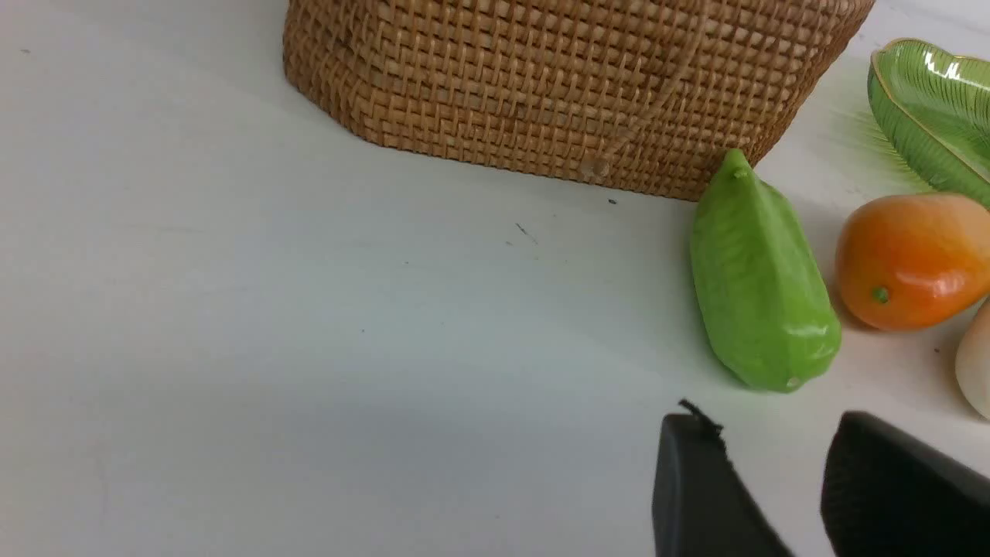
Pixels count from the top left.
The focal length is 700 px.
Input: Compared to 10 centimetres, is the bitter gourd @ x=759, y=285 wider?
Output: No.
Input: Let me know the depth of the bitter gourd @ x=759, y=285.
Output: It's roughly 27.3 centimetres from the lens.
